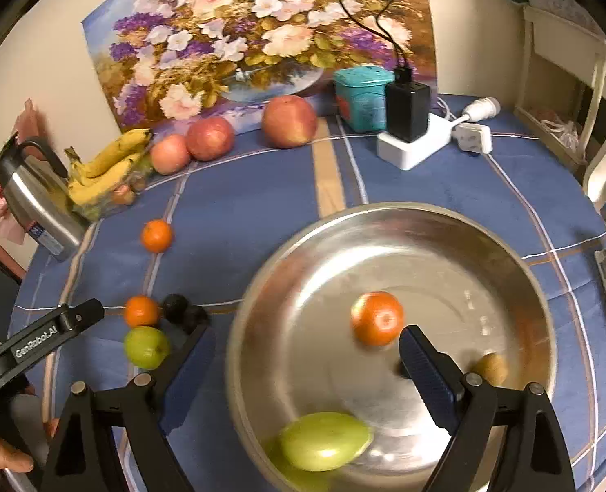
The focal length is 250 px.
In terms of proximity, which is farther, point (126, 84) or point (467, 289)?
point (126, 84)

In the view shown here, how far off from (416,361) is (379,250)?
124mm

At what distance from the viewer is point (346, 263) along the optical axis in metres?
0.201

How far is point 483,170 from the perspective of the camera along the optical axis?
0.240 m

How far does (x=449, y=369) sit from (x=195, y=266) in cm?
23.2

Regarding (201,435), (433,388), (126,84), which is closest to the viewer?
(433,388)

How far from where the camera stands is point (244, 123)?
379mm

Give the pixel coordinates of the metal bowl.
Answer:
[524,273]

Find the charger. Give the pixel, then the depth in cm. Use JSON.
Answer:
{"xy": [407, 110], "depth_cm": 21.4}

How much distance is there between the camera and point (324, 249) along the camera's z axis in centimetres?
19.7

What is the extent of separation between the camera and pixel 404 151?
24.6cm

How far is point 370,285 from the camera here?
0.622 feet

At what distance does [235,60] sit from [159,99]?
0.151 metres

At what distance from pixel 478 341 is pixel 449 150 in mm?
246

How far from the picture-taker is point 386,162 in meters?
0.274

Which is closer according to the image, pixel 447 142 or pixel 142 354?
pixel 142 354

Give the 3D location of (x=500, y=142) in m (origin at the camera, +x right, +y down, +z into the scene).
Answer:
(0.304, -0.167, 0.272)

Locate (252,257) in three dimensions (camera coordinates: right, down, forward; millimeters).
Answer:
(-46, 10, 226)

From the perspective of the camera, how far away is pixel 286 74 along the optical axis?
32.4 centimetres
